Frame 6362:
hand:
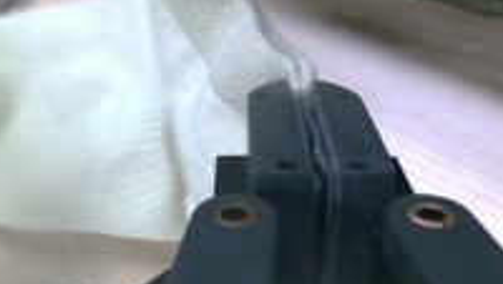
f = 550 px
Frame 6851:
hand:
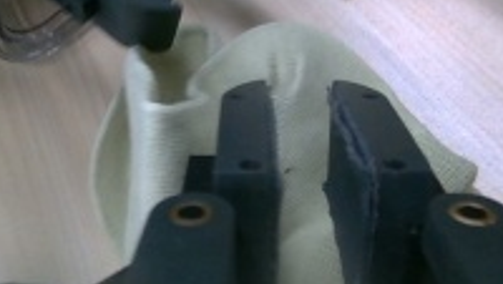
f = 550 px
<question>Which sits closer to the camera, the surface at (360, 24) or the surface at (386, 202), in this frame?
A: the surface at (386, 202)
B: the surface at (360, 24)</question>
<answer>A</answer>
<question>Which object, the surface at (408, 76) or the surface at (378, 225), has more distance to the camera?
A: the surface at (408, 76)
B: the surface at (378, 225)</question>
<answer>A</answer>
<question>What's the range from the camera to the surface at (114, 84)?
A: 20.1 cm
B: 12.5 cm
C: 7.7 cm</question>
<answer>A</answer>
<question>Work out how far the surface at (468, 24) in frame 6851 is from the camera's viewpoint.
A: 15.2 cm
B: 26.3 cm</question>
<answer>A</answer>
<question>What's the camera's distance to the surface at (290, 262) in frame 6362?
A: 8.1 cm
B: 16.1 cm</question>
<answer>A</answer>
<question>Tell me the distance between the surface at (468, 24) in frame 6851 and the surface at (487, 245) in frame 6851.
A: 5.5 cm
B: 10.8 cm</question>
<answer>B</answer>
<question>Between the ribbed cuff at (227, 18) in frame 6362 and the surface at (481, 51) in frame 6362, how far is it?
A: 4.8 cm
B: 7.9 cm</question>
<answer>B</answer>
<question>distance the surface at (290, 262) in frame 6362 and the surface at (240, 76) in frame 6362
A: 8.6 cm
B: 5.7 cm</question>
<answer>B</answer>
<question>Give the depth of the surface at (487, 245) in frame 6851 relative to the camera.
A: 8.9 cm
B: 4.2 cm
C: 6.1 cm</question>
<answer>C</answer>
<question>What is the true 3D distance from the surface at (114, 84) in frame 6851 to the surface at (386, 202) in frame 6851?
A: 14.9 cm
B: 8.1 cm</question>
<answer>A</answer>
